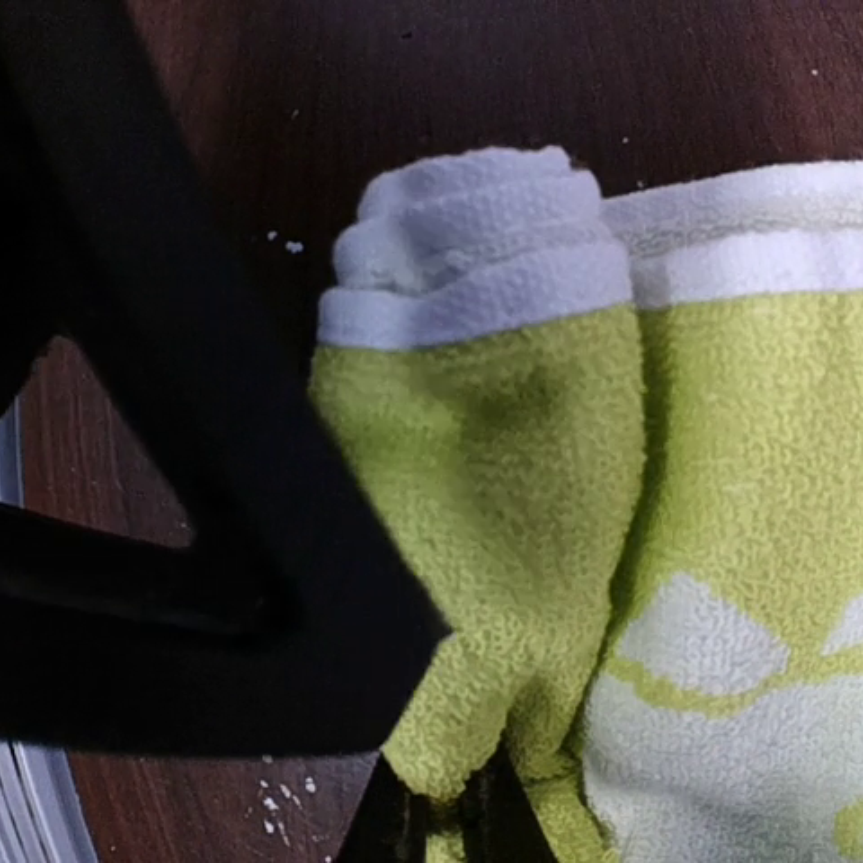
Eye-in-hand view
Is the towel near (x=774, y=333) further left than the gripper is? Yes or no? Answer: No
